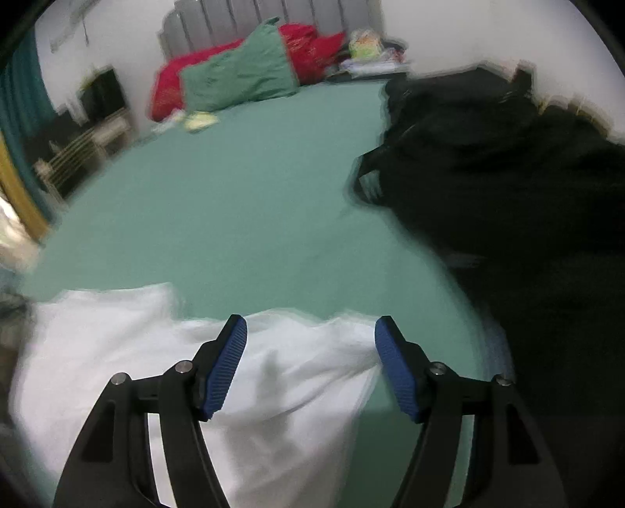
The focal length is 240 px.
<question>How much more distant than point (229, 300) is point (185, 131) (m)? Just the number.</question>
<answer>0.559</answer>
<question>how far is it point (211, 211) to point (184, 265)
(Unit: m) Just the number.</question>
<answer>0.102</answer>
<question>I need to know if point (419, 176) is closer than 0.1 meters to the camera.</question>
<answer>no</answer>
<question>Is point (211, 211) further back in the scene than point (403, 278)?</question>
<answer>yes</answer>
